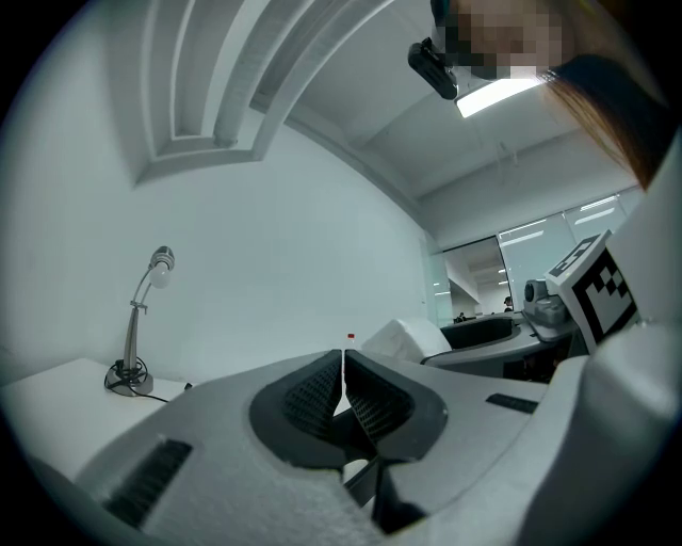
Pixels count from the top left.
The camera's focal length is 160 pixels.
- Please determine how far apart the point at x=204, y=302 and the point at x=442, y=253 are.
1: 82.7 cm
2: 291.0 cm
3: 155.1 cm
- 2
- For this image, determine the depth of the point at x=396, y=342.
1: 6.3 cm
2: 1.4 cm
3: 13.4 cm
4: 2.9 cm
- 3
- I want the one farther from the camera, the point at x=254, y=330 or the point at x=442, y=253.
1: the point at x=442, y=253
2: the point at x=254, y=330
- 1
